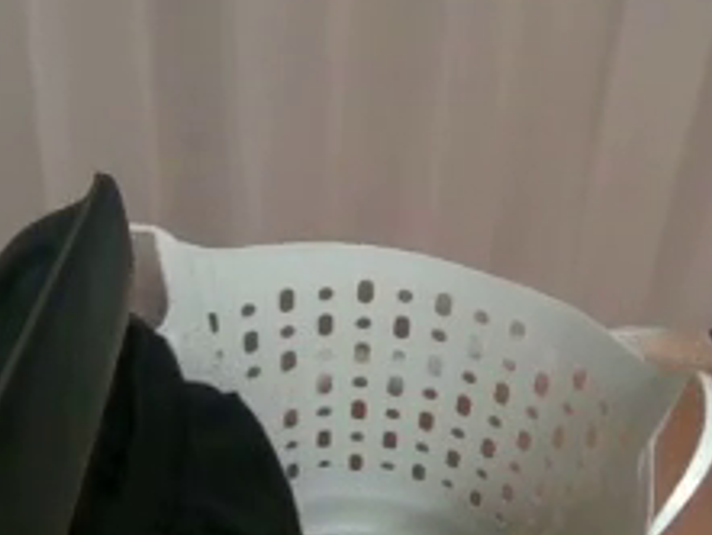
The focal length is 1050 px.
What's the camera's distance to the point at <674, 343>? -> about 51.0 in
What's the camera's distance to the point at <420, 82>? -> about 39.5 in
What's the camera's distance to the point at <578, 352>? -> about 32.8 in
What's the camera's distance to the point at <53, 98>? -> about 35.9 in
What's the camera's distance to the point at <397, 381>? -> about 37.8 in
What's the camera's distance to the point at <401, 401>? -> about 38.2 in
